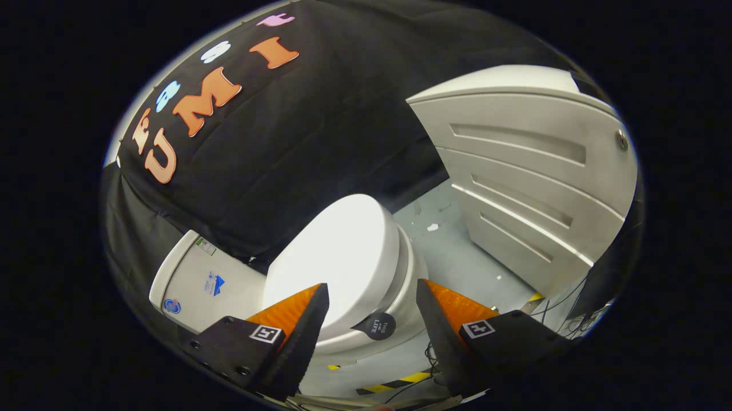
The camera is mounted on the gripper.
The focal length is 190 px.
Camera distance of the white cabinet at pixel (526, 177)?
I'd say 7.5 inches.

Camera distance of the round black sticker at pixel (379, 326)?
I'd say 7.3 inches.

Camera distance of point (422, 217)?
I'd say 36.3 inches.

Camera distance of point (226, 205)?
I'd say 33.4 inches.

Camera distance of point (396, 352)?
I'd say 18.1 inches.

